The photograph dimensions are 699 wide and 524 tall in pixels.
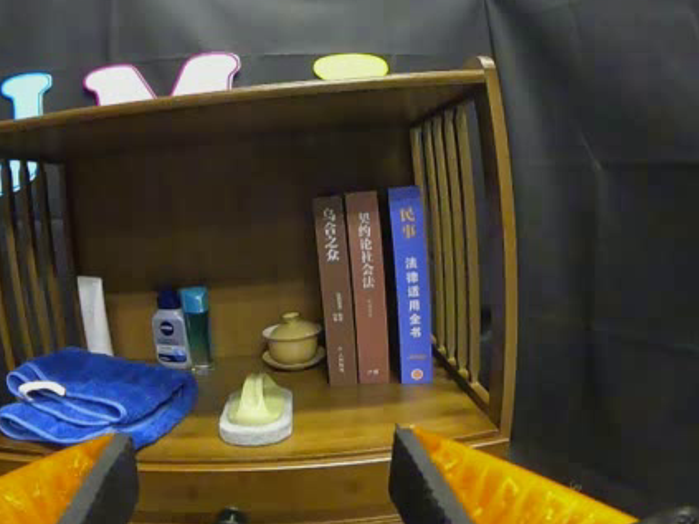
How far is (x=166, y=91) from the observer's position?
3.591 ft

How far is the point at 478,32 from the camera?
1197 millimetres

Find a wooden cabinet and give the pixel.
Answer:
(227,381)

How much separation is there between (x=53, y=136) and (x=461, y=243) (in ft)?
1.547

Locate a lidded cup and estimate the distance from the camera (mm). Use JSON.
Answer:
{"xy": [291, 338], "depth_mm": 720}

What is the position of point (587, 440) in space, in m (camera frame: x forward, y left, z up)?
(1.040, -0.527, -0.446)

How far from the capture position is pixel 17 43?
1.014 m

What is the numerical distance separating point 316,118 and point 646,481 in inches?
38.45

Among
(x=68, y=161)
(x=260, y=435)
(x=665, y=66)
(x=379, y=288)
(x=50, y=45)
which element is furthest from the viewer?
(x=50, y=45)

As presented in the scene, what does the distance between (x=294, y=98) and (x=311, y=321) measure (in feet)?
1.454

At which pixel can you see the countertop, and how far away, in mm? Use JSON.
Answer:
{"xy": [349, 417], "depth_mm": 573}

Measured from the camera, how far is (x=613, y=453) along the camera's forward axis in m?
0.962

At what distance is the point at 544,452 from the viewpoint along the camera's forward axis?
3.789 ft

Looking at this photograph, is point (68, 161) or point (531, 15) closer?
point (68, 161)

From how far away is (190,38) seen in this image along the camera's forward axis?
109.3 centimetres

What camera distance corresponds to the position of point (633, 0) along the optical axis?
833 millimetres

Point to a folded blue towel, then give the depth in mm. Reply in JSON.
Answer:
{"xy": [95, 392], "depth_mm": 516}

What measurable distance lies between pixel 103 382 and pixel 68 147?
0.332 m

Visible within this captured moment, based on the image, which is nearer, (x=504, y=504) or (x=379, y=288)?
(x=504, y=504)

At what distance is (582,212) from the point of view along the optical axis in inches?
41.38

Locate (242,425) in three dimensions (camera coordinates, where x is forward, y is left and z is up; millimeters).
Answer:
(514, 102, -190)
